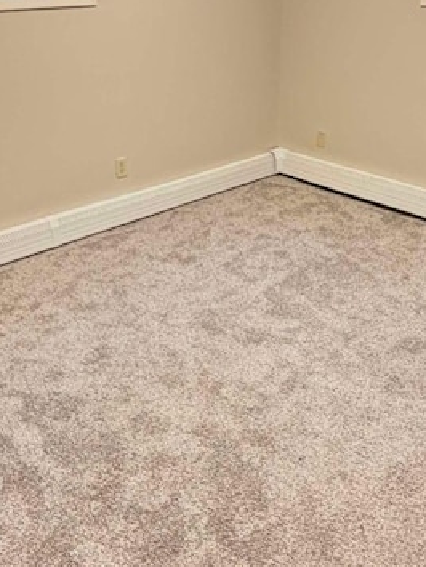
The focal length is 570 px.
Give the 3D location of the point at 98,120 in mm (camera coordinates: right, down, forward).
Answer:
(-633, -918, 3159)

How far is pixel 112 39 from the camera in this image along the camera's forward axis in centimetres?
305

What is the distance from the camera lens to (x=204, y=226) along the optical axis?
3.40 metres

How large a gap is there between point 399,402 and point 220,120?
7.73ft

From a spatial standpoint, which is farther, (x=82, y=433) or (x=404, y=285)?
(x=404, y=285)

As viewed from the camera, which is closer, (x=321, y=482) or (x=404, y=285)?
(x=321, y=482)

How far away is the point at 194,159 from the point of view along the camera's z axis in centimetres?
370

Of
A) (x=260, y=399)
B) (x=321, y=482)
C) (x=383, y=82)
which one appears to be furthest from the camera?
(x=383, y=82)

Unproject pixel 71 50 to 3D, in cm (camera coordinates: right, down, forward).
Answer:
(-73, -122, 292)

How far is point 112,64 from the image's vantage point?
10.2 ft

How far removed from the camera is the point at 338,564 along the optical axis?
151 cm

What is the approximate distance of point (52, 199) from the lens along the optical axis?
3149 mm

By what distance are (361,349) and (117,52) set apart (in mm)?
2067

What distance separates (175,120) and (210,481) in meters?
2.39

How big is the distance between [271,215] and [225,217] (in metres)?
0.29

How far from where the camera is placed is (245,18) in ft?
11.8

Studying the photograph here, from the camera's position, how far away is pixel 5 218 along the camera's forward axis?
3015 mm

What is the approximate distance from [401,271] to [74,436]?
5.90 feet

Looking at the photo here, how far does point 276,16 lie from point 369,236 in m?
1.68

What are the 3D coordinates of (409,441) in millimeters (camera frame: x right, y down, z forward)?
(649, 512, 1871)

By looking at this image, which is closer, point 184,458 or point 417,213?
point 184,458

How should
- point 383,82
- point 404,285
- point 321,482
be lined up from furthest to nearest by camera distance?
point 383,82
point 404,285
point 321,482

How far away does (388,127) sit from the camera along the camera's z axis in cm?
344
